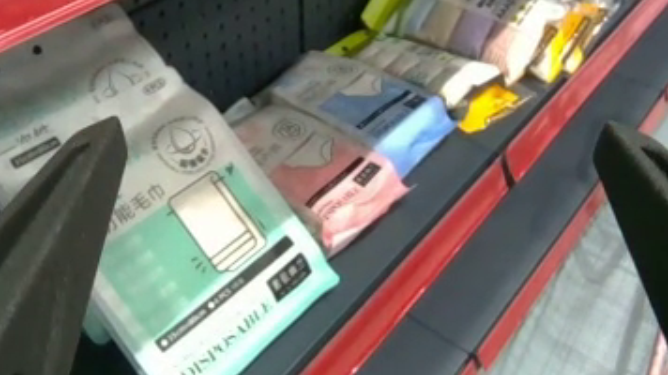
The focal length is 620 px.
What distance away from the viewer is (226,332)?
485 mm

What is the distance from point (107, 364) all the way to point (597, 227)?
106.2cm

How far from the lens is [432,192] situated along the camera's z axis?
650 mm

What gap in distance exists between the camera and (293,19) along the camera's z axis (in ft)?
2.556

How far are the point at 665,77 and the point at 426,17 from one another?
918 millimetres

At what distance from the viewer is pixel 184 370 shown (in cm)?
46.5

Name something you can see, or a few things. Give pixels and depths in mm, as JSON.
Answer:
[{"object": "pale green pouch", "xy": [160, 224], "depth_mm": 488}]

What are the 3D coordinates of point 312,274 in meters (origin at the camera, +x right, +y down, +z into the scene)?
(-0.020, 0.075, 0.539)

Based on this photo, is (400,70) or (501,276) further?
(501,276)

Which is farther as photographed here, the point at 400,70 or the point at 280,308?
the point at 400,70

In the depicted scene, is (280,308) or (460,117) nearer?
(280,308)

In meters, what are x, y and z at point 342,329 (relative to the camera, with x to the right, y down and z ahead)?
(0.006, 0.123, 0.543)

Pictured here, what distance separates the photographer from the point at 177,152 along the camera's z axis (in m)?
0.518

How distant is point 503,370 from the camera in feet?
3.501

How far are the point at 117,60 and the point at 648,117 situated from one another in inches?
46.87

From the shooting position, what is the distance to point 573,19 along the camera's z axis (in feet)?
2.576

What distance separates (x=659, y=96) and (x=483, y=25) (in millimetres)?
839

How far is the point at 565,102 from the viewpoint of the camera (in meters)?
0.792
